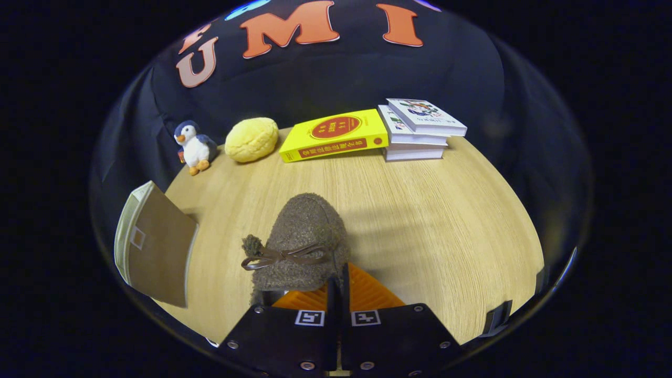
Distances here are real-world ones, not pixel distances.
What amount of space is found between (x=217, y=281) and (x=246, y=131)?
416mm

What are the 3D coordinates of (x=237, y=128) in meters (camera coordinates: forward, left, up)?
(0.386, 0.290, 0.218)

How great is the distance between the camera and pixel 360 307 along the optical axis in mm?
79

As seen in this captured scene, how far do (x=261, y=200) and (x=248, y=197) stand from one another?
45mm

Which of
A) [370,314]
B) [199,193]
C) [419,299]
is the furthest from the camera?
[199,193]

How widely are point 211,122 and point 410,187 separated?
92.8cm

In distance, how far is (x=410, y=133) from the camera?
33.3cm

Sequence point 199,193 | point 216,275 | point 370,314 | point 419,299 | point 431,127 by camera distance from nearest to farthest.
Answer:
point 370,314 → point 419,299 → point 216,275 → point 431,127 → point 199,193

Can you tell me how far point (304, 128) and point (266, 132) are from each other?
11.2 cm

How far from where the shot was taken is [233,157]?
40.7 cm

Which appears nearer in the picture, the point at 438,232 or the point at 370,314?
the point at 370,314

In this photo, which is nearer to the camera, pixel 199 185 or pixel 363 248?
pixel 363 248

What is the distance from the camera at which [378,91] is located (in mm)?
496

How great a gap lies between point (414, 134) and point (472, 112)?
464mm

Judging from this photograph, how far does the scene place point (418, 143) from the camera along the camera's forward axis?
0.347 meters

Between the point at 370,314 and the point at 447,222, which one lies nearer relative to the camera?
the point at 370,314

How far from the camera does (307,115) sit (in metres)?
0.600

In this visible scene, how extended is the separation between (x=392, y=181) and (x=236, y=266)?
0.355 m

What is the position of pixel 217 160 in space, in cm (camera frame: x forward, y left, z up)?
(49.6, 44.9, 14.6)

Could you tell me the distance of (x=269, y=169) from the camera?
41.0 centimetres

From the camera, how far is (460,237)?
23.5 centimetres

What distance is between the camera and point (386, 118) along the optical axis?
39.8 cm

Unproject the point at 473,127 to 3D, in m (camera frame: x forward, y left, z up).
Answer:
(0.525, -0.580, 0.341)
